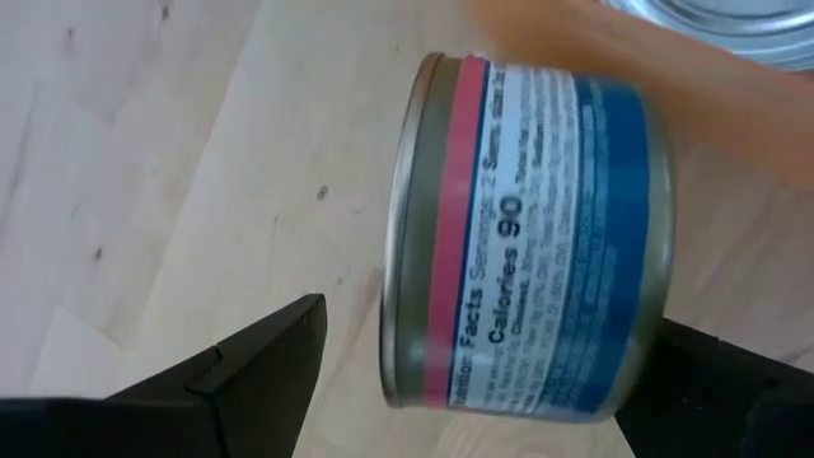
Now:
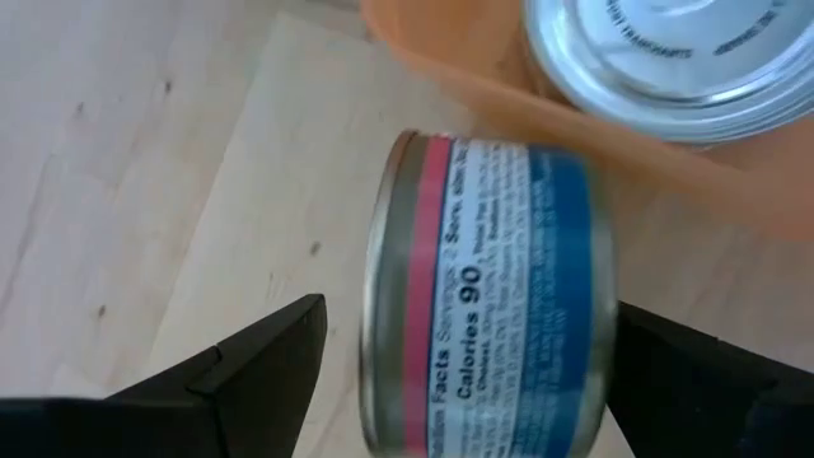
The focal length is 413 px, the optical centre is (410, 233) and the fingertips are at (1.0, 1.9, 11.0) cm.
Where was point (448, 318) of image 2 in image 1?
[483, 253]
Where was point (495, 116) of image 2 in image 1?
[527, 40]
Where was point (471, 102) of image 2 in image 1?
[497, 32]
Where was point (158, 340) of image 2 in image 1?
[157, 284]
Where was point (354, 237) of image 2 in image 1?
[364, 181]
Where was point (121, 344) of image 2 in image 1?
[120, 288]
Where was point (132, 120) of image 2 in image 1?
[128, 48]
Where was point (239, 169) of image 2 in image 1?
[243, 105]
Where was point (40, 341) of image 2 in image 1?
[36, 282]
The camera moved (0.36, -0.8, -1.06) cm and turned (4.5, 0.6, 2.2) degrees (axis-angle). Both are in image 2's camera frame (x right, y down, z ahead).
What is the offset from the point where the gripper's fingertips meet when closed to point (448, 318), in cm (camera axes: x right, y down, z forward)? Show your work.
Match in image 1: (483, 253)
Lens distortion: small
With the camera's turn undone = (483, 253) rotated by (-4.5, -0.6, -2.2) degrees = (480, 283)
Parallax in y = 283 - 318 = -35 px
Pixels from centre = 283 - 233 = 50 px
Depth = (focal length * move down - pixels from centre * move ahead) / parallax = (413 * (-0.8) - 50 * (-1.06)) / (-35) = (-330.4 - (-53)) / (-35) = -277.4 / (-35) = 7.9 cm
Right of the camera = (x - centre x) * depth / focal length = (448 - 410) * 7.9 / 413 = 0.7 cm
Down from the camera = (y - centre y) * depth / focal length = (318 - 233) * 7.9 / 413 = 1.6 cm
Offset = (right, down, depth) - fingertips = (0.7, 1.6, 7.9) - (1.0, 1.9, 11.0) = (-0.3, -0.3, -3.1) cm
Between the fingers? maybe
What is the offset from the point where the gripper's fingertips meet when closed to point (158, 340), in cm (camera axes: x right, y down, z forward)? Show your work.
Match in image 1: (157, 284)
Lens distortion: small
With the camera's turn undone = (157, 284) rotated by (-4.5, -0.6, -2.2) degrees = (150, 328)
Parallax in y = 328 - 340 = -12 px
Pixels from centre = 328 - 233 = 95 px
Depth = (focal length * move down - pixels from centre * move ahead) / parallax = (413 * (-0.8) - 95 * (-1.06)) / (-12) = (-330.4 - (-100.7)) / (-12) = -229.7 / (-12) = 19.1 cm
Right of the camera: about -11.8 cm
Down from the camera: about 5.0 cm
Offset = (right, down, depth) - fingertips = (-11.8, 5.0, 19.1) - (1.0, 1.9, 11.0) = (-12.8, 3.1, 8.1) cm
Between the fingers? no
